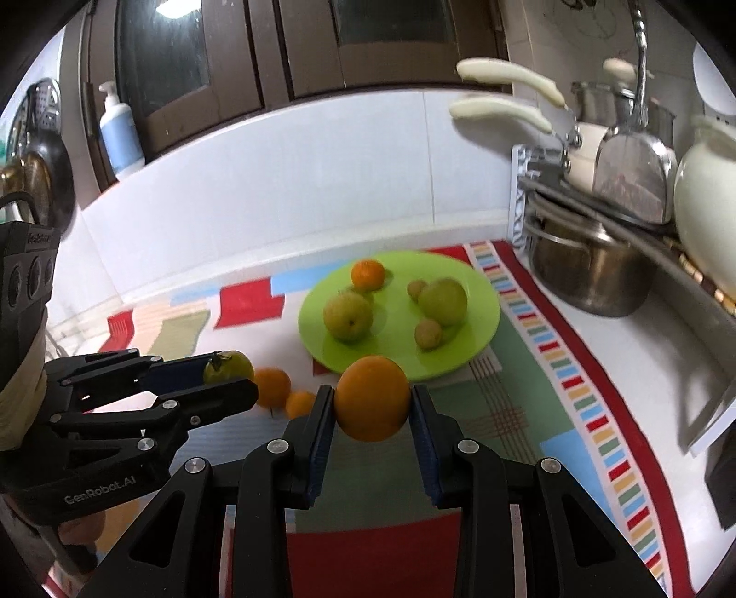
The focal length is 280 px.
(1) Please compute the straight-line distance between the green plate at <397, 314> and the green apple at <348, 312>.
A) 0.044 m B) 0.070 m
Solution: B
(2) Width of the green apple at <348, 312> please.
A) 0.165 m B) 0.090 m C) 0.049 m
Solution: C
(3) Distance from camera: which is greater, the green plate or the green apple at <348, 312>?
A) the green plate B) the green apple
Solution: A
